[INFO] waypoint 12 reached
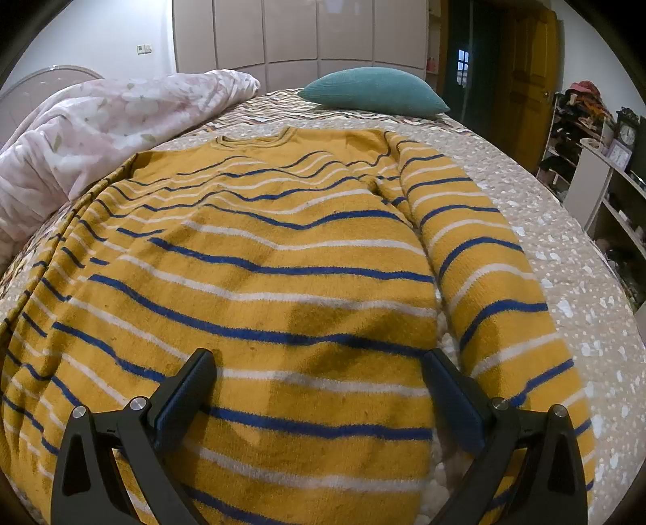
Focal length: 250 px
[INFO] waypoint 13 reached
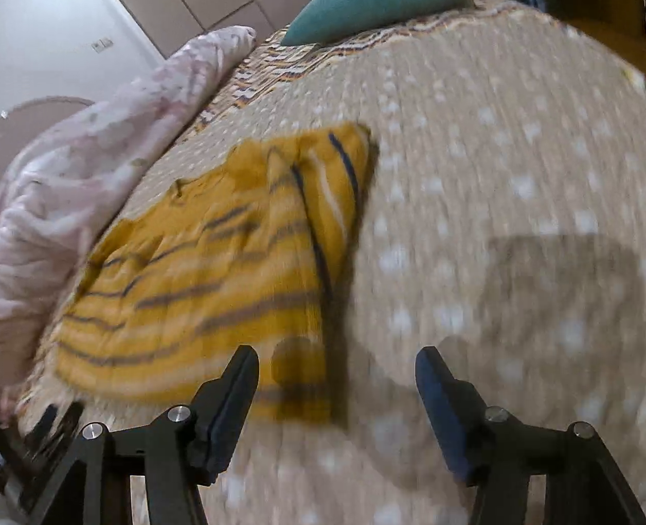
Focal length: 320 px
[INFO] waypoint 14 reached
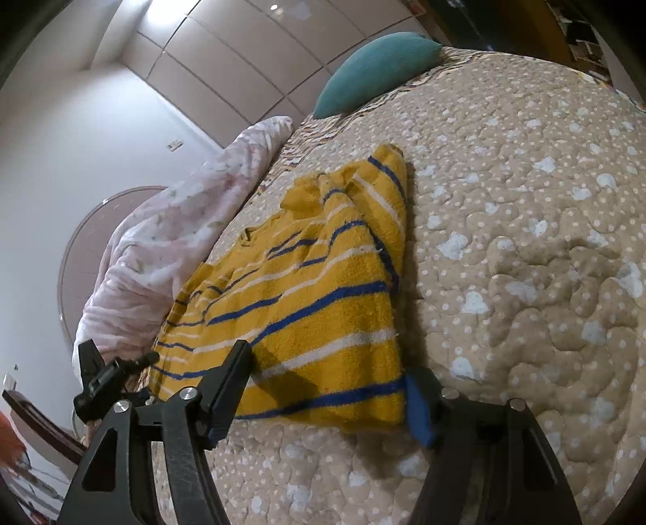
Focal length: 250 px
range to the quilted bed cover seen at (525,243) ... 9.7 cm
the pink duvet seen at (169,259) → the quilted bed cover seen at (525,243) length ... 78.4 cm
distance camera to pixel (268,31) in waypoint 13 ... 170.0 cm
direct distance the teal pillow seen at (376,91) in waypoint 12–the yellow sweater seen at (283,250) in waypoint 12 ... 62.1 cm
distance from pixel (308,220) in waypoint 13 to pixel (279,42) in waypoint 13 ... 117.7 cm
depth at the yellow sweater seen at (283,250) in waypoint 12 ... 13.6 cm
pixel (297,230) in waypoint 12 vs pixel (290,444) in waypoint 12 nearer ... pixel (290,444) in waypoint 12
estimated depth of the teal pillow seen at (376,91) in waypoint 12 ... 50.8 cm
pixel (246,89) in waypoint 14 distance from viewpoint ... 160.1 cm
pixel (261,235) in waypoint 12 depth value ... 14.4 cm
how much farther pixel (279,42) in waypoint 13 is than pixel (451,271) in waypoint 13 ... 85.0 cm
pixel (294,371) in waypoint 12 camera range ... 9.2 cm
